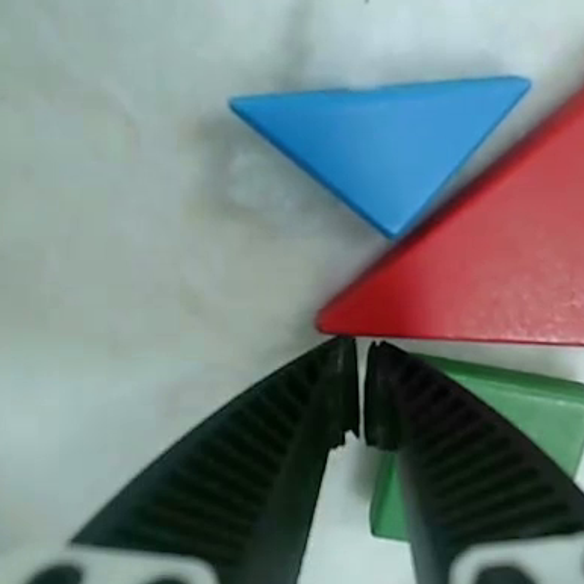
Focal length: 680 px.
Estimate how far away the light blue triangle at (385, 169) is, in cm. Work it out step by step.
True size: about 2.5 cm
Opposite edges: (379, 86), (391, 238)
Size in the image = sqrt((391 - 379)^2 + (238 - 86)^2) = 152 px
Distance from the camera = focal length * true size / size in the image = 680 * 2.5 / 152 = 11.2 cm
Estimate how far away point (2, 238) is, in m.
0.117
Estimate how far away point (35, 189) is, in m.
0.115
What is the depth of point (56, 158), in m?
0.114
